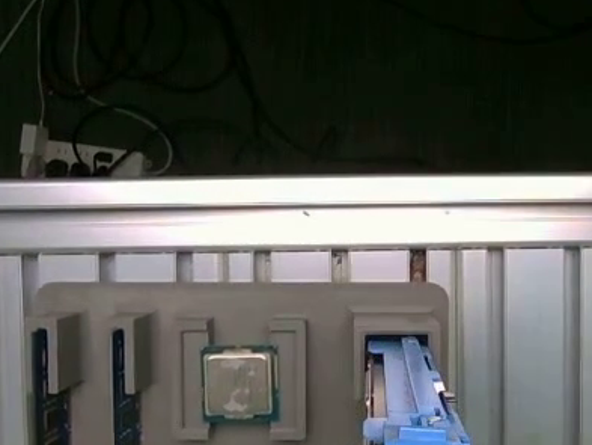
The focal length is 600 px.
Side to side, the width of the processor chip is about 3.4 cm.
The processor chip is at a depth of 28.6 cm.
